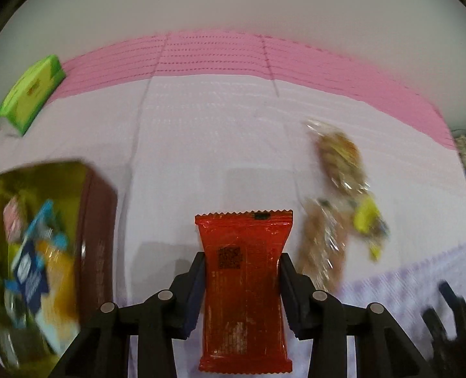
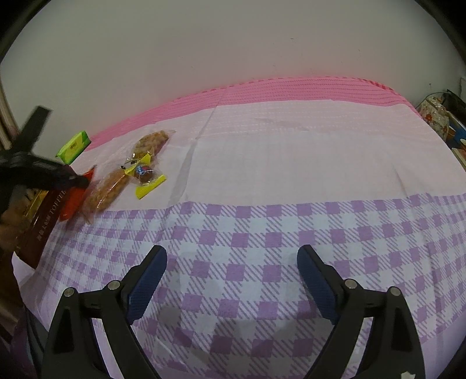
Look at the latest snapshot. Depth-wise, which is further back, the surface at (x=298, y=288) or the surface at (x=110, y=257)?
surface at (x=110, y=257)
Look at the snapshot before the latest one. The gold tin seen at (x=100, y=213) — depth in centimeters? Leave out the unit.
12.7
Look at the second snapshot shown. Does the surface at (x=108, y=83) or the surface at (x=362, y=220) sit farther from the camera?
surface at (x=108, y=83)
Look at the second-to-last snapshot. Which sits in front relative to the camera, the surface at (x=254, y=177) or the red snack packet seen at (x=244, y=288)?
red snack packet seen at (x=244, y=288)
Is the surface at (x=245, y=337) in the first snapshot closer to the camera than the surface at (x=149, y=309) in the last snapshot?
Yes.
